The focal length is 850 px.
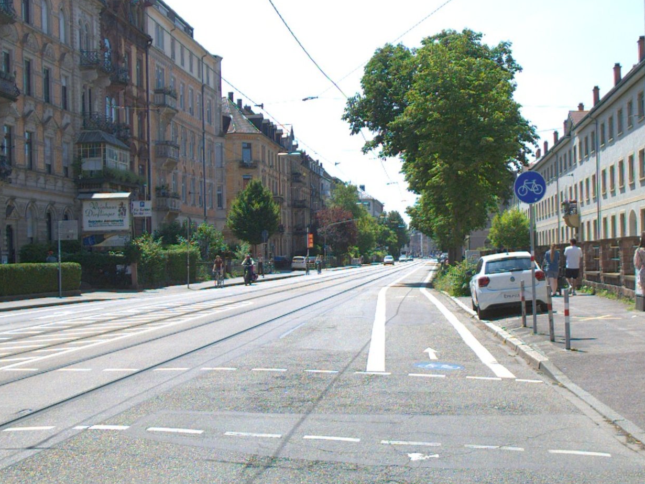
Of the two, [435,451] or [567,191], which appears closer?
[435,451]

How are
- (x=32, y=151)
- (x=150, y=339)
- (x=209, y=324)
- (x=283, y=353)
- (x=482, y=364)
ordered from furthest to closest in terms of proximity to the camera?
(x=32, y=151), (x=209, y=324), (x=150, y=339), (x=283, y=353), (x=482, y=364)

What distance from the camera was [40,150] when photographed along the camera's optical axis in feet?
150

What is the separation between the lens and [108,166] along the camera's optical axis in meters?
49.5

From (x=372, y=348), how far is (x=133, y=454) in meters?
7.73

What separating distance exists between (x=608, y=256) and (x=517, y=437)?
19158 millimetres

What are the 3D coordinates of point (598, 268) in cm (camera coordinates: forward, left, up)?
(2599, -847, -76)

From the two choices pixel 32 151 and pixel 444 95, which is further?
pixel 32 151

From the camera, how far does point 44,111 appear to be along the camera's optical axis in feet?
152

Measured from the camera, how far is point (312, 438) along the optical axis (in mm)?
7375

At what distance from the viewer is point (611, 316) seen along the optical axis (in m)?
17.4

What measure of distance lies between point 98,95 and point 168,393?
46709 mm

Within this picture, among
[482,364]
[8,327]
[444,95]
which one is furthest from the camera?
[444,95]

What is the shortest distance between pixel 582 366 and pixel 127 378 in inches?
242

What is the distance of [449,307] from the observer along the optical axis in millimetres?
24077

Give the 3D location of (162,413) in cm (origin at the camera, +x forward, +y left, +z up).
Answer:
(843, 161, -163)

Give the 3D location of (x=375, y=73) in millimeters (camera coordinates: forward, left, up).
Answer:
(45499, -2858, 8609)

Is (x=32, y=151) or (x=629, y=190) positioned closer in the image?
(x=32, y=151)

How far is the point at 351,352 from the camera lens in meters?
13.7

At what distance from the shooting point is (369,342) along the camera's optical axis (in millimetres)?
15042

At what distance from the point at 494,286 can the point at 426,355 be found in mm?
7140

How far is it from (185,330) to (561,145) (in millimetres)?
61864

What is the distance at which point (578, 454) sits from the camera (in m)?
6.76
